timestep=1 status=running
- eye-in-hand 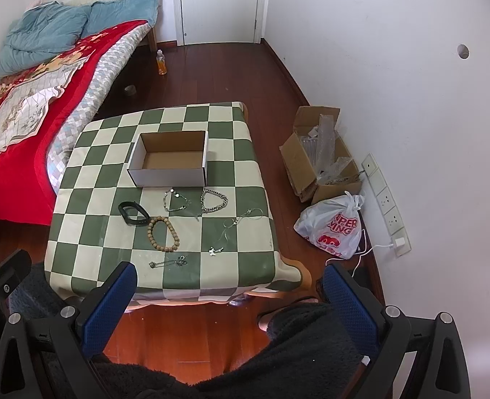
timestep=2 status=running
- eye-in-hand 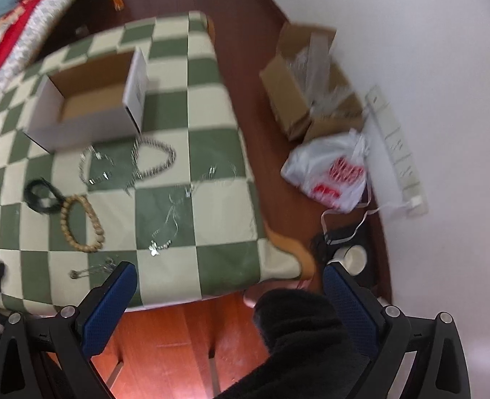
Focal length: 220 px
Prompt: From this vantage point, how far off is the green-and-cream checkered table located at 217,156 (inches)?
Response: 11.7 inches

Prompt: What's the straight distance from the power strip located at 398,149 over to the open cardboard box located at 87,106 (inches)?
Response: 32.2 inches

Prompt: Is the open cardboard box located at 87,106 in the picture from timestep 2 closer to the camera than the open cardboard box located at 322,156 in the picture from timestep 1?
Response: Yes

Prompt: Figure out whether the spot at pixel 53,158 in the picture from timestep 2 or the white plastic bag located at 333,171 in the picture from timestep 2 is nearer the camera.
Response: The spot at pixel 53,158 in the picture from timestep 2

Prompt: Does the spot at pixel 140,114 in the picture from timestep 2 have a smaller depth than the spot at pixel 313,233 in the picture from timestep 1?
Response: Yes

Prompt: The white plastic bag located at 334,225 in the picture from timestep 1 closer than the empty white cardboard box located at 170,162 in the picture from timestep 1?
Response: No

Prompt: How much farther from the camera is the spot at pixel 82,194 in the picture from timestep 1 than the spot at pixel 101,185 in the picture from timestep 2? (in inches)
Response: 8.8 inches

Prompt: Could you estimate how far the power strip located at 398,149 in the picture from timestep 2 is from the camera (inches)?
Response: 23.0 inches

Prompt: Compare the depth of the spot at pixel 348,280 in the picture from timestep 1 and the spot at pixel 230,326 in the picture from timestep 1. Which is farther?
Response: The spot at pixel 230,326 in the picture from timestep 1

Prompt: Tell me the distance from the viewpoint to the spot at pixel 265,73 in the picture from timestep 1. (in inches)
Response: 67.5 inches

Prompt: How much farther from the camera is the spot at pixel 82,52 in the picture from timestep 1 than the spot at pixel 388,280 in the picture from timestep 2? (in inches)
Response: 12.1 inches

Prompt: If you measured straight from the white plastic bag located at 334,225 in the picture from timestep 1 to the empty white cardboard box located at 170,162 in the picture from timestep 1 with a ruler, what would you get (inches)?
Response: 24.9 inches

